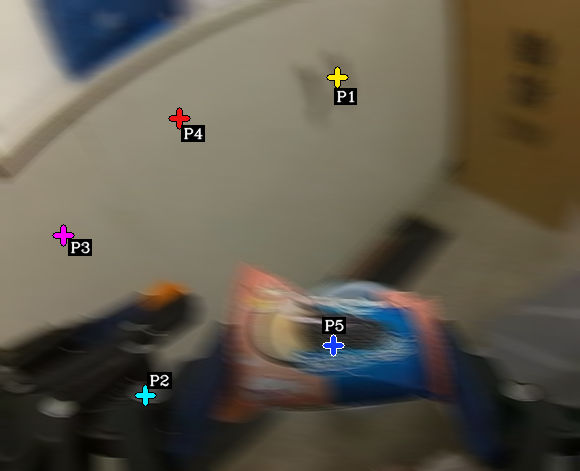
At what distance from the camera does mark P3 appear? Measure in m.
0.390 m
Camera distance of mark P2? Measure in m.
0.072 m
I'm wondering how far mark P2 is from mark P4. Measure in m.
0.432 m
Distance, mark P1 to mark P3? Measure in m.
0.531 m
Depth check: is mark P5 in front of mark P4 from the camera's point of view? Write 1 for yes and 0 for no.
1
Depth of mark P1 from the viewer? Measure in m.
0.576 m
